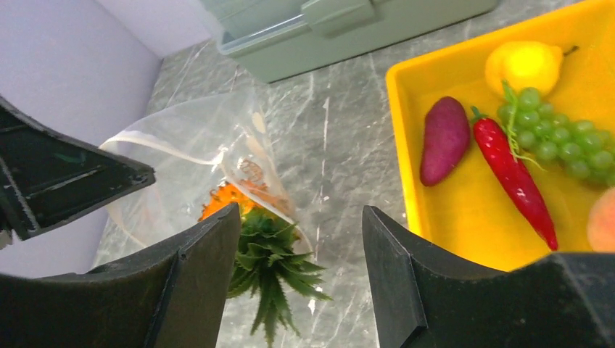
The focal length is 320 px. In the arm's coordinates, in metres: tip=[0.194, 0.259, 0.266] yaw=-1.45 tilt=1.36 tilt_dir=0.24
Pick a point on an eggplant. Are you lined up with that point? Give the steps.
Eggplant: at (444, 140)
Going straight down, the gripper lands at: (417, 280)
Error right in the image ≈ 0.059 m
Error up in the image ≈ 0.141 m
Image right, in the arm's axes = (cos(yaw), sin(yaw)) = (cos(-1.45), sin(-1.45)) = (0.121, -0.993)
Image up, in the arm's axes = (-sin(yaw), cos(yaw)) = (0.993, 0.121)
Move = error right · image right + error up · image up = 0.059 · (0.121, -0.993) + 0.141 · (0.993, 0.121) = (0.147, -0.042) m
Goal = tip + move = (0.194, 0.259) + (0.147, -0.042) = (0.341, 0.217) m
Distance to move = √(0.147² + (-0.042)²) = 0.153 m
Lined up (within 0.02 m)? 0.153 ≥ 0.02, so no
